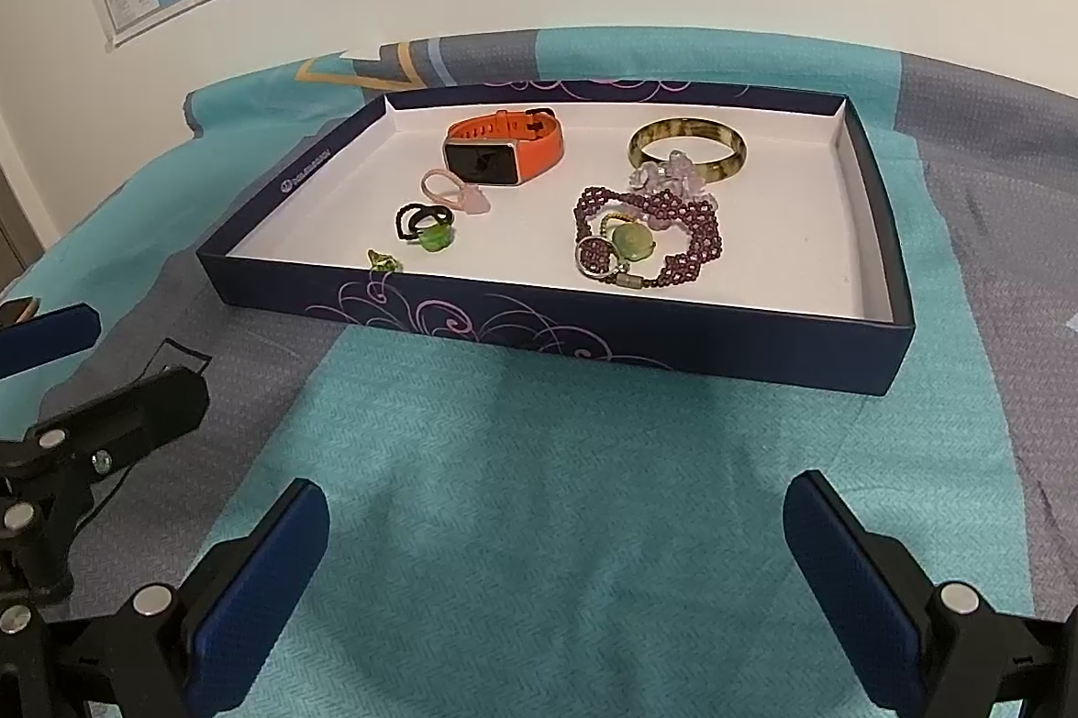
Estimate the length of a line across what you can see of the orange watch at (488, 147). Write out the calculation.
Actual size ≈ 6.2 cm
Endpoints: (443, 150), (562, 144)
Size in the image = √((562 − 443)² + (150 − 144)²) = 119 px
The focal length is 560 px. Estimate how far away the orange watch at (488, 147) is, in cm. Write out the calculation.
Distance from the camera = focal length × actual size ÷ size in the image = 560 × 6.2 ÷ 119 = 29.2 cm
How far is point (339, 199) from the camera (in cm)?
30.2
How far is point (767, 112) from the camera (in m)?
0.281
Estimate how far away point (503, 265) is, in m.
0.235
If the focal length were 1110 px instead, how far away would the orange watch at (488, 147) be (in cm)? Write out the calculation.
Distance from the camera = focal length × actual size ÷ size in the image = 1110 × 6.2 ÷ 119 = 57.8 cm
